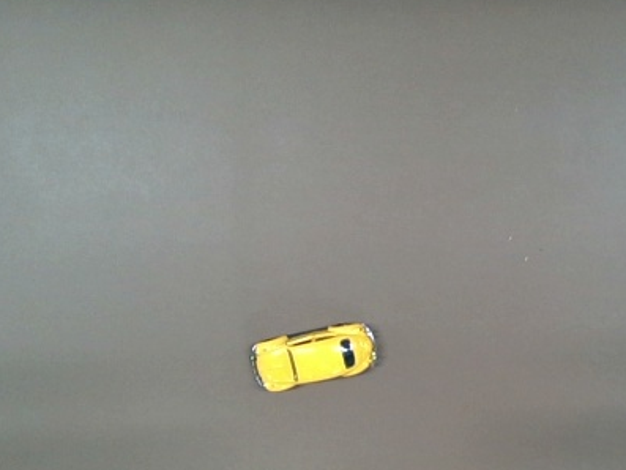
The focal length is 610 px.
Exceeds 0.76 inches in width: the yellow beetle car? Write 1 for yes and 0 for no. -> 1
Depth reading at the yellow beetle car? Roughly is fine. -> 21 inches, roughly.
